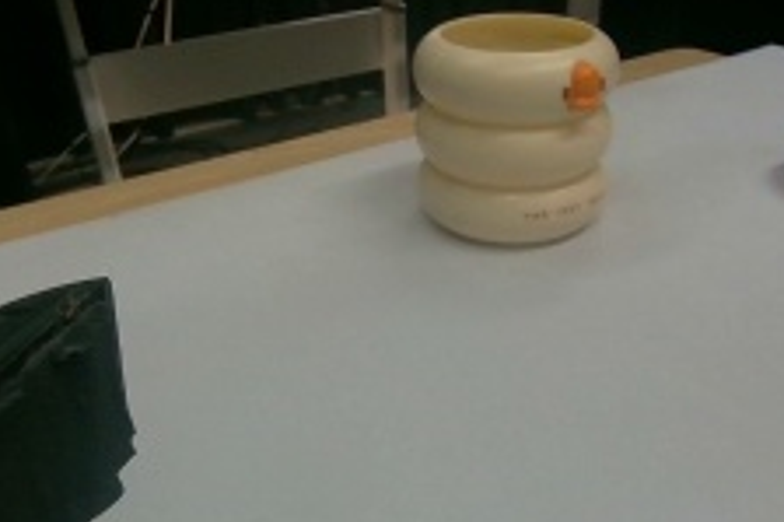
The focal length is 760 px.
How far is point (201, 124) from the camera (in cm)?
219.9
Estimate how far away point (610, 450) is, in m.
0.270
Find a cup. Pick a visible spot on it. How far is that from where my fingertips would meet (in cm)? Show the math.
Where the fingertips would meet: pixel (492, 334), depth ~ 11.4 cm
Cup: pixel (519, 127), depth ~ 36.0 cm
Ahead = object depth - fingertip depth = 36.0 - 11.4 = 24.6 cm
Right of the fingertips ~ 3.4 cm
Down from the fingertips ~ -8.1 cm
Total distance = sqrt(ahead**2 + right**2 + down**2) = sqrt(24.6**2 + 3.4**2 + (-8.1)**2) = 26.1 cm
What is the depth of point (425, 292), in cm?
36.2
